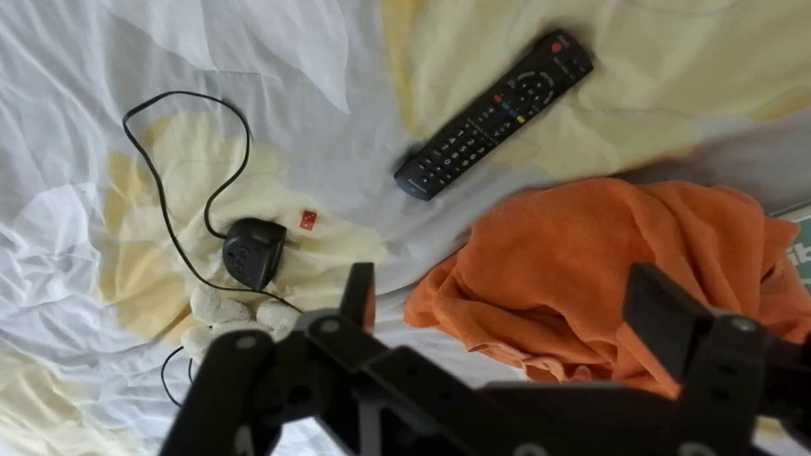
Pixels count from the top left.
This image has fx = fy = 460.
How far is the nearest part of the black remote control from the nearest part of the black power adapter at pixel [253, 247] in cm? 16.6
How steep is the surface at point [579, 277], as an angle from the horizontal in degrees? 23
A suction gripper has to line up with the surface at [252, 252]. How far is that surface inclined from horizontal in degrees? 10
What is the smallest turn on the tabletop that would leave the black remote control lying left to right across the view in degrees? 46
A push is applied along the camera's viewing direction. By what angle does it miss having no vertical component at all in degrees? 57
